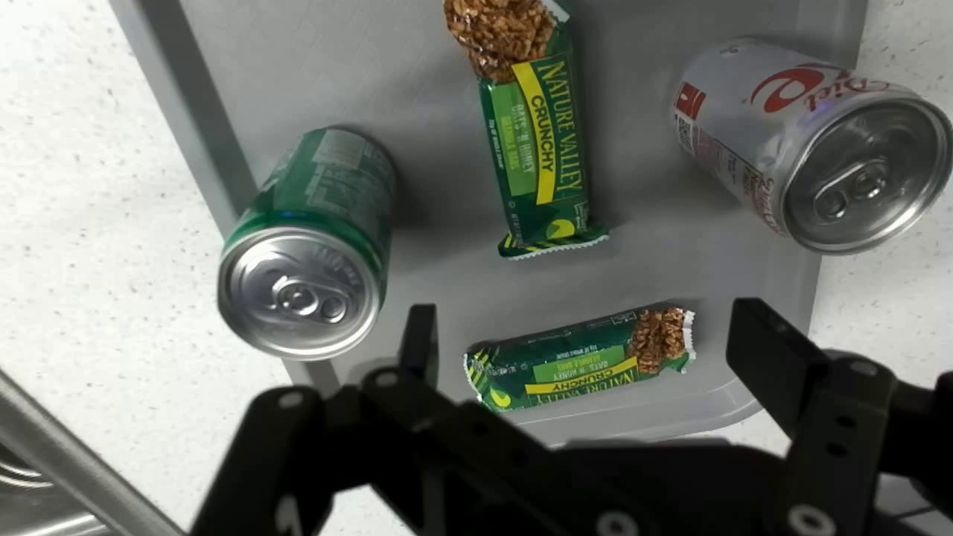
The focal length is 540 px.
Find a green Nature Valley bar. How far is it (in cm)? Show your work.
Location: (580, 364)
Opposite edges: (469, 383), (692, 333)
Size in the image = √((692 - 469)² + (383 - 333)²) = 229 px
Physical size ≈ 13.4 cm
Distance from the camera = focal length × physical size / size in the image = 540 × 13.4 / 229 = 31.6 cm
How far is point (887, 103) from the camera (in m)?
0.162
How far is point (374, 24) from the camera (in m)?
0.237
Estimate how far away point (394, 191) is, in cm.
25.6
